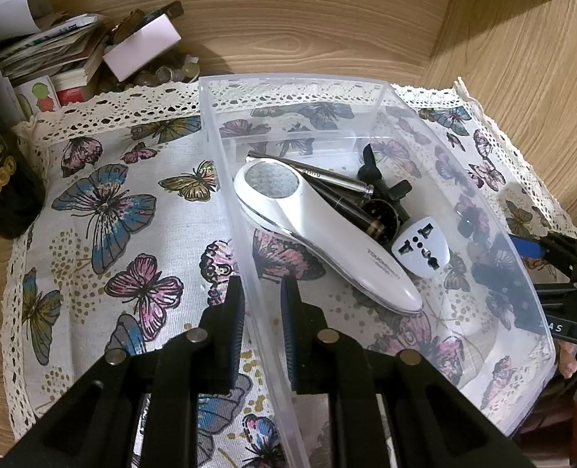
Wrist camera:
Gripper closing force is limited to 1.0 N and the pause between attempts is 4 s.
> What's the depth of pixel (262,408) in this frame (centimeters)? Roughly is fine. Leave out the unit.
12
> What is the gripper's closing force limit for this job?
1.0 N
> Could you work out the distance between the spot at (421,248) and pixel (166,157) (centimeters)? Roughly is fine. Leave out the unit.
21
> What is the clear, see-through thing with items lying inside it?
A transparent plastic container
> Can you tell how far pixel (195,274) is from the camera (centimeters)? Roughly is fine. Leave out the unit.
16
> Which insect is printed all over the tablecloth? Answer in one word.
Butterflies
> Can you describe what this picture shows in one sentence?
Black gripper fingers reach toward a clear plastic container holding a long white device and several dark items, on a lace-edged tablecloth against a wooden backdrop.
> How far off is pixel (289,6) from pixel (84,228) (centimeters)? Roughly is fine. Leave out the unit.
33
